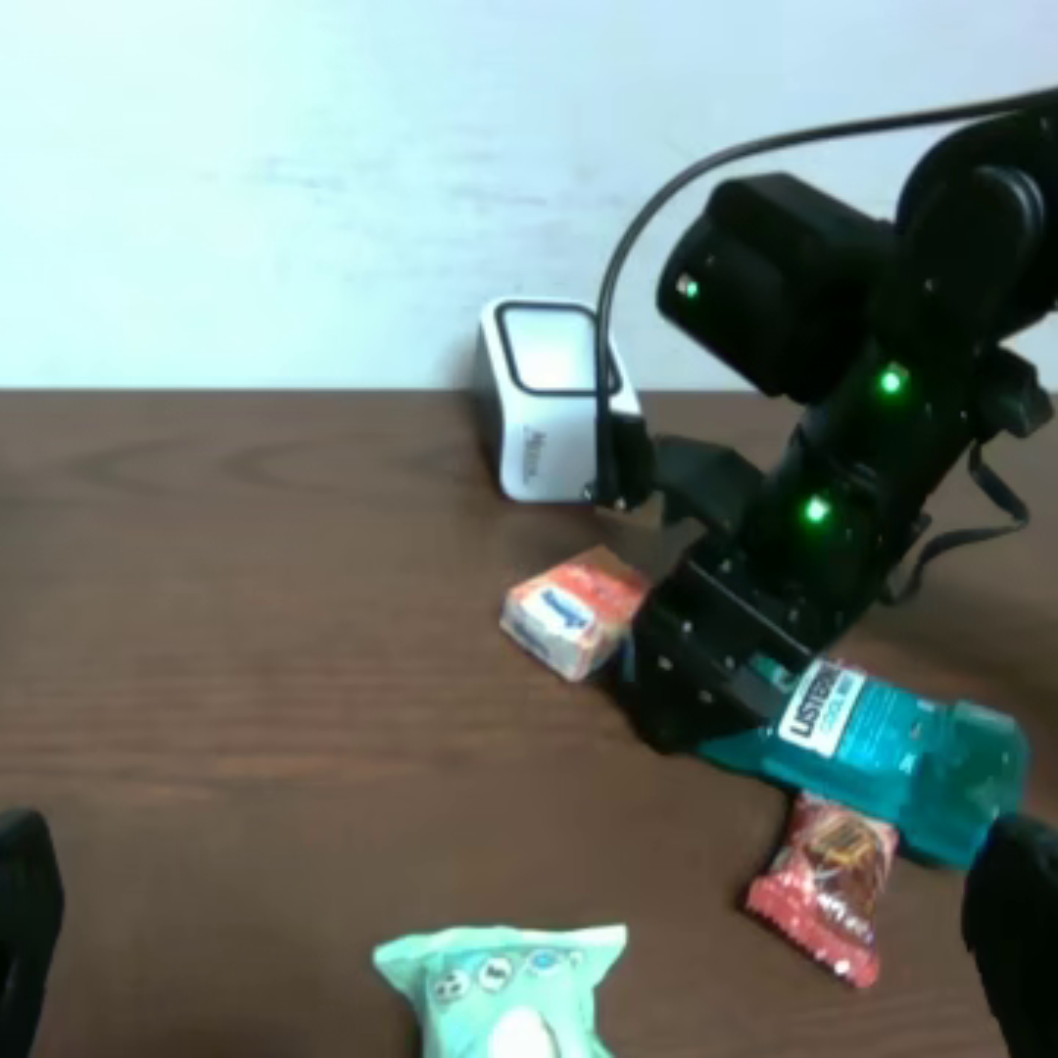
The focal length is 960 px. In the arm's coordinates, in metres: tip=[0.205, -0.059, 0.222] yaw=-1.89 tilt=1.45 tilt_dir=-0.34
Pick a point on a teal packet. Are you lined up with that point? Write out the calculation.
Teal packet: pixel (495, 983)
Where the gripper would land if lowered straight down: below the image
Gap right in the image: about 0.029 m
Gap up in the image: about 0.114 m
Image right, in the arm's axes = (cos(yaw), sin(yaw)) = (cos(-1.89), sin(-1.89)) = (-0.314, -0.949)
Image up, in the arm's axes = (-sin(yaw), cos(yaw)) = (0.949, -0.314)
Move = gap right * image right + gap up * image up = 0.029 * (-0.314, -0.949) + 0.114 * (0.949, -0.314) = (0.099, -0.063) m
Target = tip + move = (0.205, -0.059) + (0.099, -0.063) = (0.304, -0.122) m
Distance to move = sqrt(0.099^2 + (-0.063)^2) = 0.117 m
Lined up (within 0.02 m)? 0.117 >= 0.02, so no
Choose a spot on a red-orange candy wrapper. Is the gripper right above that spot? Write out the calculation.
Red-orange candy wrapper: pixel (815, 891)
Where the gripper would land if lowered straight down: below the image
Gap right in the image: about 0.153 m
Gap up in the image: about 0.168 m
Image right, in the arm's axes = (cos(yaw), sin(yaw)) = (cos(-1.89), sin(-1.89)) = (-0.314, -0.949)
Image up, in the arm's axes = (-sin(yaw), cos(yaw)) = (0.949, -0.314)
Move = gap right * image right + gap up * image up = 0.153 * (-0.314, -0.949) + 0.168 * (0.949, -0.314) = (0.111, -0.198) m
Target = tip + move = (0.205, -0.059) + (0.111, -0.198) = (0.316, -0.257) m
Distance to move = sqrt(0.111^2 + (-0.198)^2) = 0.227 m
Lined up (within 0.02 m)? 0.227 >= 0.02, so no
